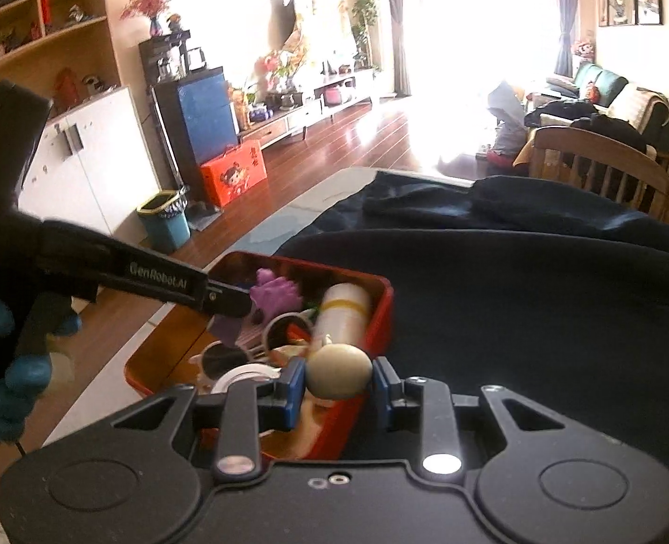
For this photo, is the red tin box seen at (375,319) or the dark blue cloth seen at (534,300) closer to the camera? The red tin box.
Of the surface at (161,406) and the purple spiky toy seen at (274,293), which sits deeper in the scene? The purple spiky toy seen at (274,293).
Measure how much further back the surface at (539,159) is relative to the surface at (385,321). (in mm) ~558 mm.
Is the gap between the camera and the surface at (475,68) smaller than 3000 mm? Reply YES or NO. NO.
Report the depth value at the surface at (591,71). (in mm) ~2419 mm.
